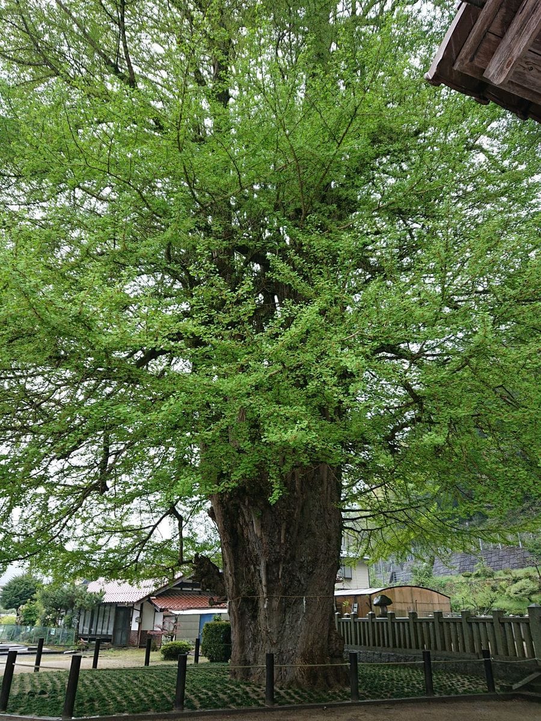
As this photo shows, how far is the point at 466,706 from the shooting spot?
8.09 m

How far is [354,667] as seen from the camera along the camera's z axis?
26.4 ft

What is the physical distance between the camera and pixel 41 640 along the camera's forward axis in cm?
1318

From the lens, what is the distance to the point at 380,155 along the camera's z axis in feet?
32.8

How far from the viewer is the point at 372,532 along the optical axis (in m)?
13.2

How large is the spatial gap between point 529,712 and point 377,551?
648 centimetres

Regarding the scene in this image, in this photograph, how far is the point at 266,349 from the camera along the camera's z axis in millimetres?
6418

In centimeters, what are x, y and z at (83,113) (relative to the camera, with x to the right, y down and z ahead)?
(-308, -406, 816)

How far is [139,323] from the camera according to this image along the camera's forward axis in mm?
6582

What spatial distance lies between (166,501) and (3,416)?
2.87 m

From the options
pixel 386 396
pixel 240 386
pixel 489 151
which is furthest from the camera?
pixel 489 151

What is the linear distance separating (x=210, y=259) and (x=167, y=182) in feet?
5.84

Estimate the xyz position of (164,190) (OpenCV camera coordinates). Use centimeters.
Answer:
(-190, -305, 887)

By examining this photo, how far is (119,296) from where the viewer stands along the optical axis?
6.10 m

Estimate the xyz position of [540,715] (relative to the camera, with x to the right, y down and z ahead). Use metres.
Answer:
(4.06, 5.34, 7.46)

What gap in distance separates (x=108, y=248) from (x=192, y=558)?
839 centimetres

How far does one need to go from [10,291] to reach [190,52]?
5294 mm

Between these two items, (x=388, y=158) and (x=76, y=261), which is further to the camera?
(x=388, y=158)

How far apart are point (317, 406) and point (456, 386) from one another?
2.15 m

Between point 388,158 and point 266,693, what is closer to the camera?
point 266,693

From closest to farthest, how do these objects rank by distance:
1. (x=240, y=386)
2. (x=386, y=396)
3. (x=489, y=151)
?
(x=240, y=386)
(x=386, y=396)
(x=489, y=151)

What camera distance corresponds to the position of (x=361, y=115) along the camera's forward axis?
7.88 metres

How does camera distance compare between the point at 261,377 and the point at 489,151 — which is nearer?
the point at 261,377
